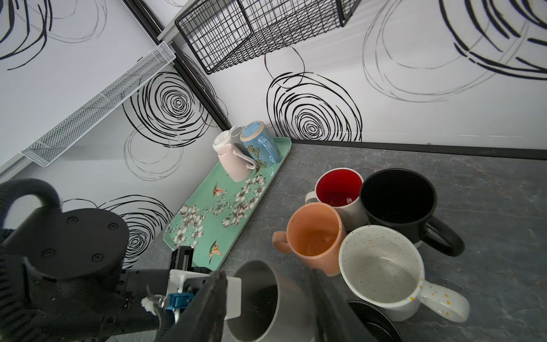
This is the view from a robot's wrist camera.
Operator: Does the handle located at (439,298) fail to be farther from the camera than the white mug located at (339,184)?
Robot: yes
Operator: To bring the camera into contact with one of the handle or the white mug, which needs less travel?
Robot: the handle
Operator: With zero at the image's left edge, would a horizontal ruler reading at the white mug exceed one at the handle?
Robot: no
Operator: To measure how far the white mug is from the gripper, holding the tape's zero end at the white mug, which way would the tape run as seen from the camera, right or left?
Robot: left
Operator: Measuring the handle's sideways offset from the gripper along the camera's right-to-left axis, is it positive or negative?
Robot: negative
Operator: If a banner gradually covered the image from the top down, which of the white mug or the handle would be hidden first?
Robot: the white mug
